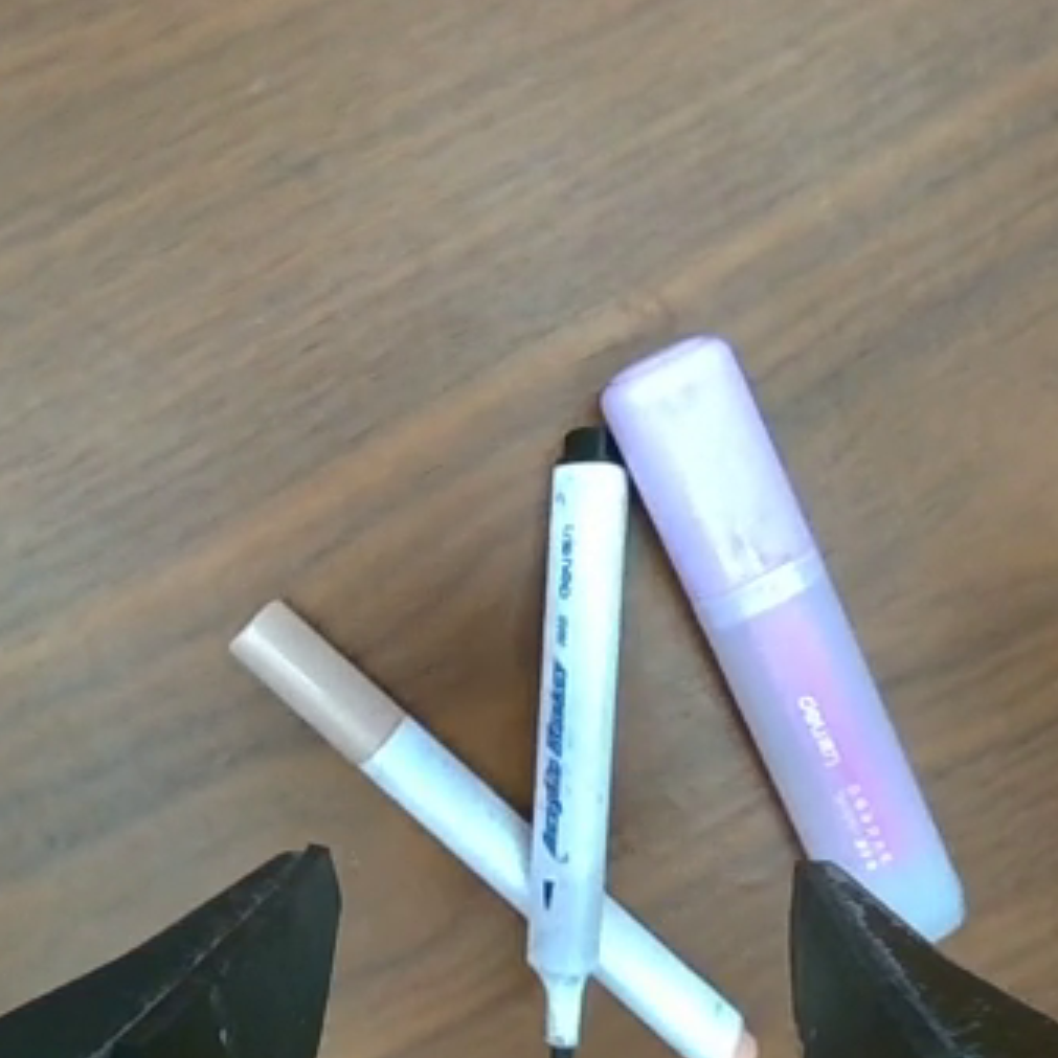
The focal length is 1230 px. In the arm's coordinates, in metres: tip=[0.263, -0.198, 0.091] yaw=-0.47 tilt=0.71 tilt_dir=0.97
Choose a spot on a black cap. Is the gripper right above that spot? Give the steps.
Black cap: pixel (588, 444)
Going straight down, the gripper lands at: (532, 777)
Offset right in the picture ≈ 0.010 m
Offset up in the picture ≈ 0.056 m
Picture right, in the arm's axes = (cos(yaw), sin(yaw)) = (cos(-0.47), sin(-0.47)) = (0.892, -0.453)
Picture up, in the arm's axes = (-sin(yaw), cos(yaw)) = (0.453, 0.892)
Move = offset right × picture right + offset up × picture up = 0.010 × (0.892, -0.453) + 0.056 × (0.453, 0.892) = (0.034, 0.045) m
Target = tip + move = (0.263, -0.198) + (0.034, 0.045) = (0.297, -0.153) m
Distance to move = √(0.034² + 0.045²) = 0.056 m
Lined up (within 0.02 m)? 0.056 ≥ 0.02, so no
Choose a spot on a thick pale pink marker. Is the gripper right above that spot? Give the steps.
Thick pale pink marker: pixel (685, 422)
Going straight down, the gripper lands at: (532, 777)
Offset right in the picture ≈ 0.025 m
Offset up in the picture ≈ 0.059 m
Picture right, in the arm's axes = (cos(yaw), sin(yaw)) = (cos(-0.47), sin(-0.47)) = (0.892, -0.453)
Picture up, in the arm's axes = (-sin(yaw), cos(yaw)) = (0.453, 0.892)
Move = offset right × picture right + offset up × picture up = 0.025 × (0.892, -0.453) + 0.059 × (0.453, 0.892) = (0.049, 0.041) m
Target = tip + move = (0.263, -0.198) + (0.049, 0.041) = (0.312, -0.157) m
Distance to move = √(0.049² + 0.041²) = 0.064 m
Lined up (within 0.02 m)? 0.064 ≥ 0.02, so no
